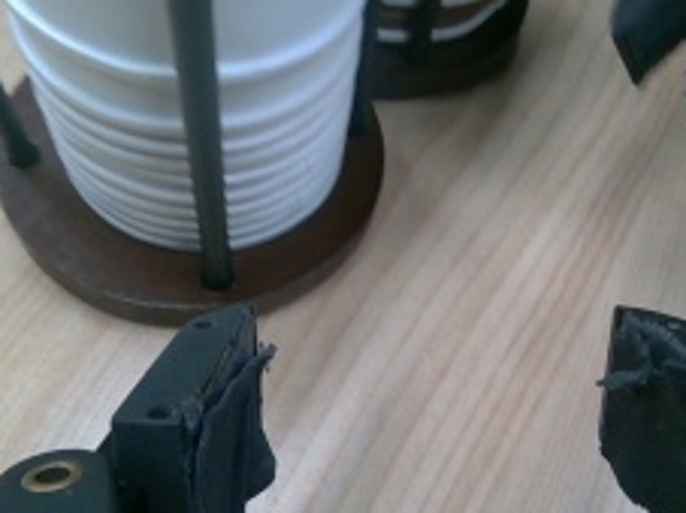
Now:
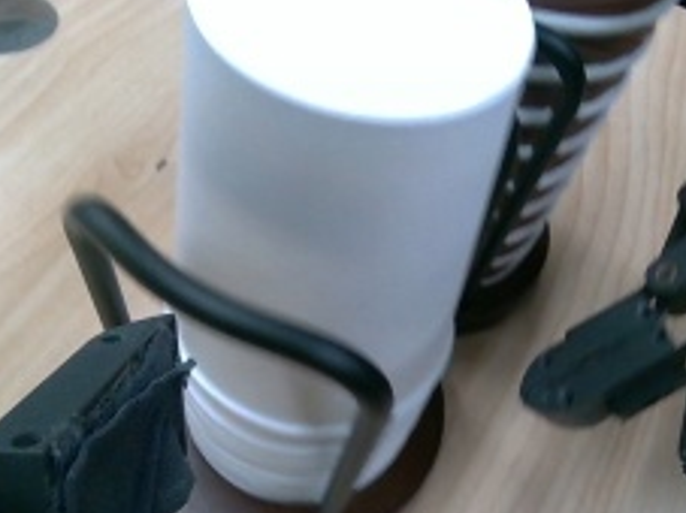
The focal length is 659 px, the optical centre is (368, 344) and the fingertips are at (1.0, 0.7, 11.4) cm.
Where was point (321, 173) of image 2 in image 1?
out of view
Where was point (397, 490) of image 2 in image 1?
[320, 245]
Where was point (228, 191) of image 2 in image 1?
out of view
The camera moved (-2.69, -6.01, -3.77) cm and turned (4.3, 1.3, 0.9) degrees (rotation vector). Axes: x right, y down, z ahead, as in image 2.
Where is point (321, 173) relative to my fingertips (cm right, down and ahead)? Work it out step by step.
Same point in image 1: out of view, so can't triangulate
Depth ≈ 10.7 cm
Right of the camera = (x - centre x) × depth / focal length = (321 - 368) × 10.7 / 659 = -0.8 cm
Down from the camera = (y - centre y) × depth / focal length = (173 - 344) × 10.7 / 659 = -2.8 cm
From the fingertips = (right, down, depth) - fingertips = (-0.8, -2.8, 10.7) - (1.0, 0.7, 11.4) = (-1.8, -3.5, -0.7) cm
Between the fingers? no
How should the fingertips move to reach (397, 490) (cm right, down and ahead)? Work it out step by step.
Same point in image 1: (320, 245)
Lens distortion: small
With the camera's turn undone = (320, 245) rotated by (-4.3, -1.3, -0.9) degrees = (304, 296)
Parallax in y = 296 - 490 = -194 px
Pixels from centre = 296 - 344 = -48 px
Depth = (focal length × move down - pixels from centre × move ahead) / parallax = (659 × (-6.01) - (-48) × (-3.77)) / (-194) = (-3960.59 - 180.96) / (-194) = -4141.55 / (-194) = 21.3 cm
Right of the camera = (x - centre x) × depth / focal length = (397 - 368) × 21.3 / 659 = 0.9 cm
Down from the camera = (y - centre y) × depth / focal length = (490 - 344) × 21.3 / 659 = 4.7 cm
From the fingertips = (right, down, depth) - fingertips = (0.9, 4.7, 21.3) - (1.0, 0.7, 11.4) = (-0.1, 4.0, 9.9) cm
Between the fingers? no
